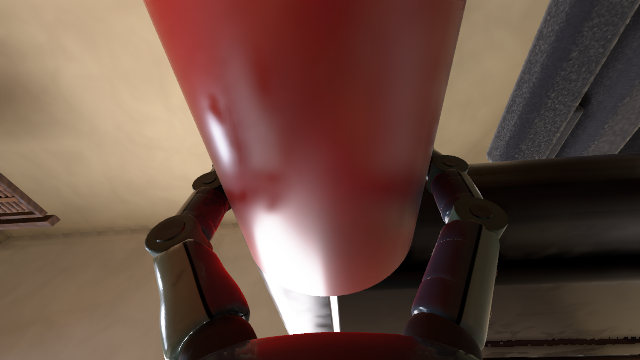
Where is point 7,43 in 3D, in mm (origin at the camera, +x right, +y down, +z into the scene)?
(-2337, -1021, 1688)

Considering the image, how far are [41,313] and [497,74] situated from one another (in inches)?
183.17

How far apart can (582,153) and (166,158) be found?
300.4 centimetres

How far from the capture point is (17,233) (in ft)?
9.986

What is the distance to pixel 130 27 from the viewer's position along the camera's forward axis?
5.328 ft

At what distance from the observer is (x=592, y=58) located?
2.478ft

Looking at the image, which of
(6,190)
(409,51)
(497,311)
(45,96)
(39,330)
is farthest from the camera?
(39,330)

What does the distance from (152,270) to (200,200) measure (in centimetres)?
313.7

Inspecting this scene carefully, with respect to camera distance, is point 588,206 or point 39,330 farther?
point 39,330

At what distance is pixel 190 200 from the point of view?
0.069 m

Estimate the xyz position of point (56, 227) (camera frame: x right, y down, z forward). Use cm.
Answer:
(-346.0, 62.4, 296.5)

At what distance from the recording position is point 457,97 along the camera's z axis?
1.917 metres

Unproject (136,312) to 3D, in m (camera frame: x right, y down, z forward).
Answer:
(-1.716, 1.239, 2.111)

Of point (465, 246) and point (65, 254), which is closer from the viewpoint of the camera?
point (465, 246)

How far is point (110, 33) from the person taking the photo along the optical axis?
1.647 meters

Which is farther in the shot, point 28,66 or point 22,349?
point 22,349

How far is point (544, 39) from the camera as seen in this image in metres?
0.790

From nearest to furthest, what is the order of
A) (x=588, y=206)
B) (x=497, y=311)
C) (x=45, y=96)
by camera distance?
1. (x=588, y=206)
2. (x=497, y=311)
3. (x=45, y=96)

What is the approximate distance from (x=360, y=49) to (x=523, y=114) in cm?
121.1

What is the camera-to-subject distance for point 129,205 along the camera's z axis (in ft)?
8.903

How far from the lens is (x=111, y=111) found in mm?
2004

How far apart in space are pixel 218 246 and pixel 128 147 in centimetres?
136.5

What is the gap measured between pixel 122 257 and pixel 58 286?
58.1cm
